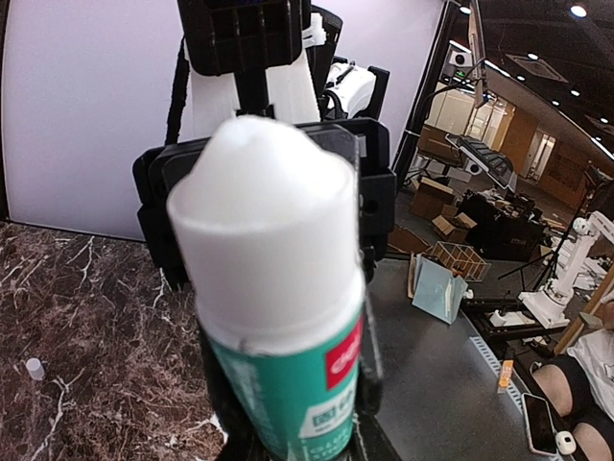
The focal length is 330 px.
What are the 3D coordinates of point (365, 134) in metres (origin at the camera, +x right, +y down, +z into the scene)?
(0.027, -0.039, 0.128)

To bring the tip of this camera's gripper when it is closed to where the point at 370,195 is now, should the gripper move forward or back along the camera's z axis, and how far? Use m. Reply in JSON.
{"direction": "forward", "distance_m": 0.034}

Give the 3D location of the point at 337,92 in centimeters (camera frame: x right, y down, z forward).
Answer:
(4.1, -15.0, 33.3)

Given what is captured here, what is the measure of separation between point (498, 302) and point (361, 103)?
735mm

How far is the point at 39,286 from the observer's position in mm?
474

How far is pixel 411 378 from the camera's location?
536 mm

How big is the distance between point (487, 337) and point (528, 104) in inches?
185.86

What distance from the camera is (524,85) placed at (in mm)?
3631

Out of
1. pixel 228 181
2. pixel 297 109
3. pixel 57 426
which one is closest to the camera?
pixel 228 181

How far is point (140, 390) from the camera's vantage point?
390 millimetres

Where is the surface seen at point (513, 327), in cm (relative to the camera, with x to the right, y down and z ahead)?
(56.8, 25.1, 71.9)

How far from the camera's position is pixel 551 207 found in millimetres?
3684

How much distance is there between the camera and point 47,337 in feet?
1.304

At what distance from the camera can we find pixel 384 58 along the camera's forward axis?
2.129 ft

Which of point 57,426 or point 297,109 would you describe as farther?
point 57,426

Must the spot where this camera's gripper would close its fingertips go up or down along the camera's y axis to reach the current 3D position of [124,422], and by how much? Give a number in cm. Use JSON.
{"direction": "down", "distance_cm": 19.4}

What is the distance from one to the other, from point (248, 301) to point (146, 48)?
71.6 cm

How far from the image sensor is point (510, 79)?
3629mm

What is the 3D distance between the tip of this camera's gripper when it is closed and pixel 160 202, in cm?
8.8

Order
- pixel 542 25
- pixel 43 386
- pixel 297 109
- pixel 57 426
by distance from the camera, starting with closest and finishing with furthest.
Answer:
pixel 297 109
pixel 57 426
pixel 43 386
pixel 542 25

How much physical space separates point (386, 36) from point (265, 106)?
67.3 cm

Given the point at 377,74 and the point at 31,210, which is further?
the point at 31,210

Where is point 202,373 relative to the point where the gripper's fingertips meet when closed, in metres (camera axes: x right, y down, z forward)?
(-0.147, 0.159, 0.361)

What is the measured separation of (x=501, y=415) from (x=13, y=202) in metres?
1.234

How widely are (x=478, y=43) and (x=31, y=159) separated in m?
1.022

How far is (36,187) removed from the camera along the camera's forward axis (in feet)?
2.113

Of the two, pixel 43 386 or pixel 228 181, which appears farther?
pixel 43 386
